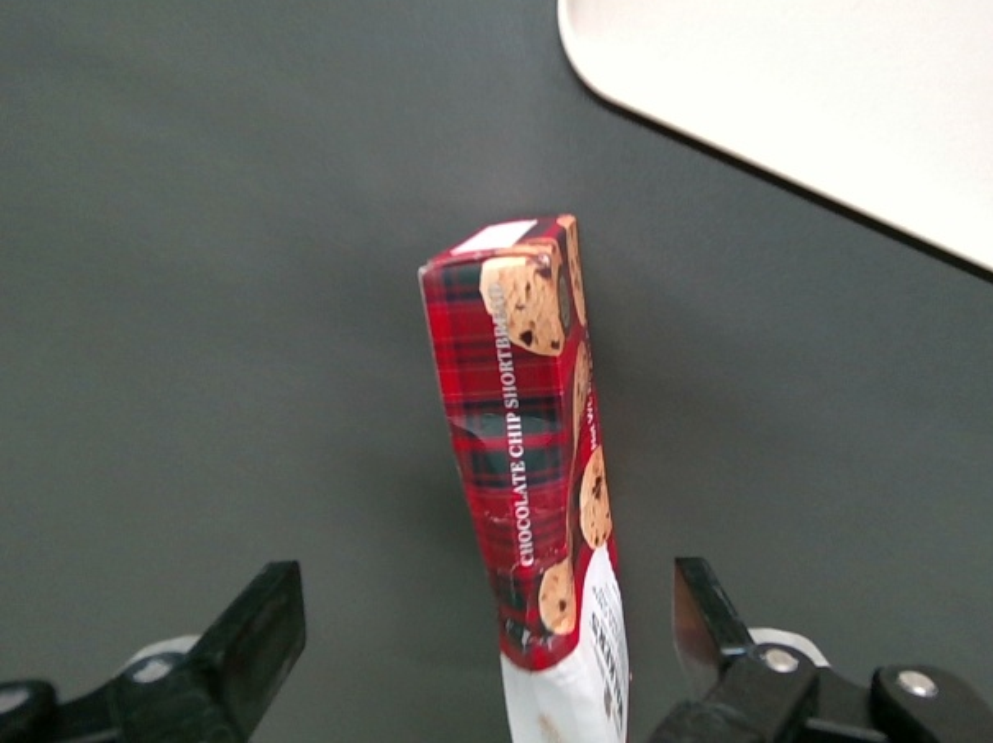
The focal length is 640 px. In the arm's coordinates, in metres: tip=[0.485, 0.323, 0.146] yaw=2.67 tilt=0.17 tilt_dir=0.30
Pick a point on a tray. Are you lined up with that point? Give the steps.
Tray: pixel (854, 87)
Where the gripper would land: (488, 543)
Gap right in the picture ≈ 0.111 m
Gap up in the picture ≈ 0.122 m
Picture right, in the arm's axes = (cos(yaw), sin(yaw)) = (cos(2.67), sin(2.67)) = (-0.891, 0.454)
Picture up, in the arm's axes = (-sin(yaw), cos(yaw)) = (-0.454, -0.891)
Move = gap right · picture right + gap up · picture up = 0.111 · (-0.891, 0.454) + 0.122 · (-0.454, -0.891) = (-0.154, -0.058) m
New position = tip + move = (0.485, 0.323) + (-0.154, -0.058) = (0.331, 0.265) m
Length of the move = √((-0.154)² + (-0.058)²) = 0.165 m
Lined up (within 0.02 m)? 0.165 ≥ 0.02, so no
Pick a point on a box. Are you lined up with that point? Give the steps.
Box: pixel (530, 481)
Where the gripper would land: (488, 543)
Gap right in the picture ≈ 0.011 m
Gap up in the picture ≈ 0.019 m
Picture right, in the arm's axes = (cos(yaw), sin(yaw)) = (cos(2.67), sin(2.67)) = (-0.891, 0.454)
Picture up, in the arm's axes = (-sin(yaw), cos(yaw)) = (-0.454, -0.891)
Move = gap right · picture right + gap up · picture up = 0.011 · (-0.891, 0.454) + 0.019 · (-0.454, -0.891) = (-0.018, -0.012) m
New position = tip + move = (0.485, 0.323) + (-0.018, -0.012) = (0.467, 0.311) m
Length of the move = √((-0.018)² + (-0.012)²) = 0.022 m
Lined up (within 0.02 m)? 0.022 ≥ 0.02, so no
